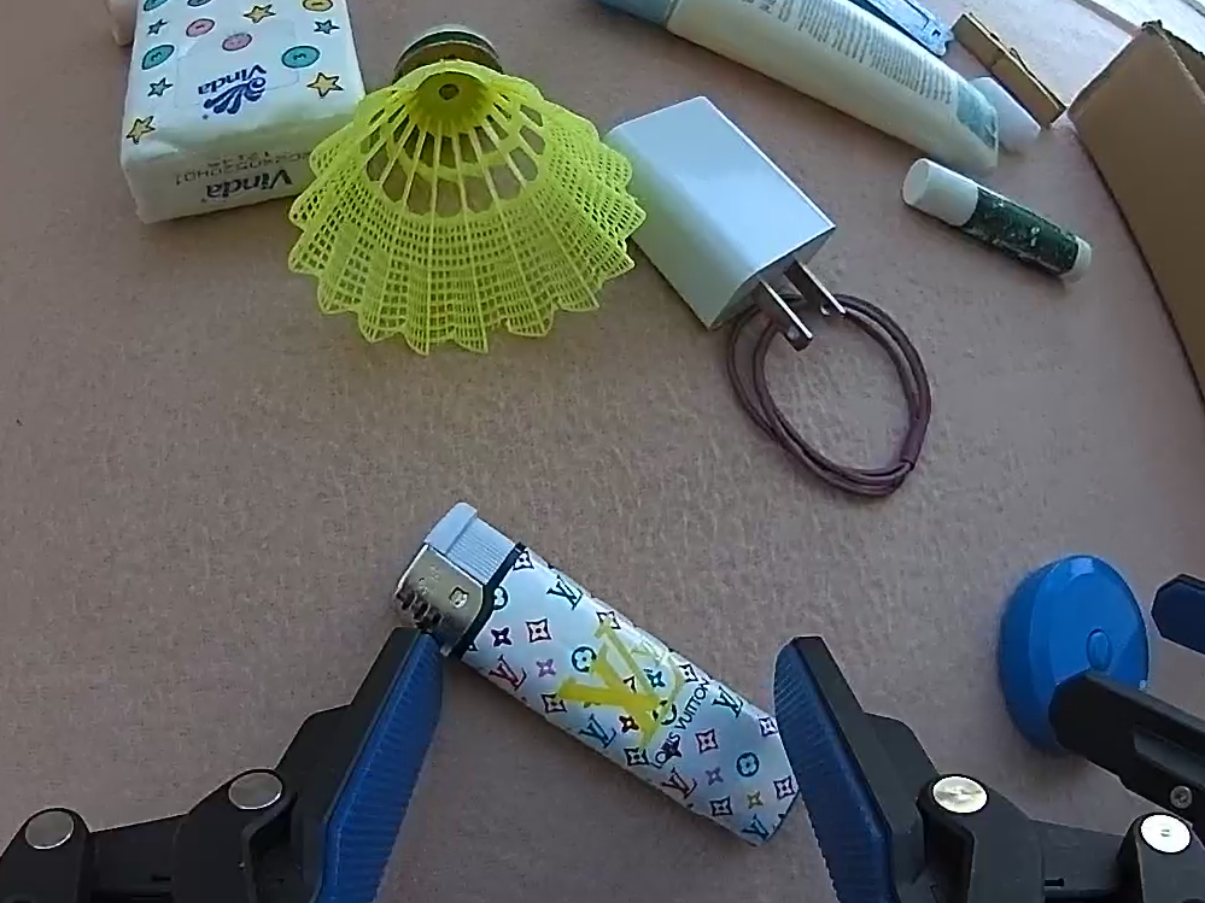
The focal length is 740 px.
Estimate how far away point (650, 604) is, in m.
0.140
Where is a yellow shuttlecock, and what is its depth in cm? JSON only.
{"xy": [399, 239], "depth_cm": 13.7}
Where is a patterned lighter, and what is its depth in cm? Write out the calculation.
Position in the image: (480, 593)
Edges: (567, 732), (639, 630)
Apparent span = sqrt((639 - 567)^2 + (732 - 630)^2) = 125 px
Actual span: about 2.2 cm
Distance from the camera = focal length * actual span / apparent span = 740 * 2.2 / 125 = 13.0 cm
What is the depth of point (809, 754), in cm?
9.9
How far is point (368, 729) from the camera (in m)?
0.089
